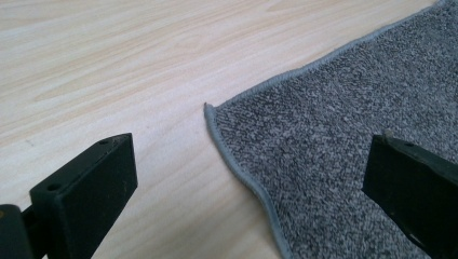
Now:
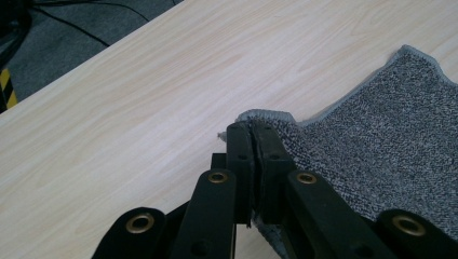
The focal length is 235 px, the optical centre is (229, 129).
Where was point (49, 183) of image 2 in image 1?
out of view
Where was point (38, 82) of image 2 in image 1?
out of view
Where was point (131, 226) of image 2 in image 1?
on the gripper
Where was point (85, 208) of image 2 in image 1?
out of view
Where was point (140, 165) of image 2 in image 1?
[0, 87]
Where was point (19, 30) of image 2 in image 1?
out of view
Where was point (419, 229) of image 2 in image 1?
on the gripper
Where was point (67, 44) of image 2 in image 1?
out of view
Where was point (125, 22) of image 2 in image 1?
out of view
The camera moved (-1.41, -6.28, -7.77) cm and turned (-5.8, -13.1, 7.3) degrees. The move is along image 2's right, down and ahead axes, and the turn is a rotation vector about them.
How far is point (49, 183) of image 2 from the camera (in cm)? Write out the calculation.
Same point in image 1: out of view, so can't triangulate
Estimated depth ≈ 25.1 cm
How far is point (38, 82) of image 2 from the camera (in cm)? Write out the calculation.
Same point in image 1: out of view, so can't triangulate
Estimated depth ≈ 115.1 cm
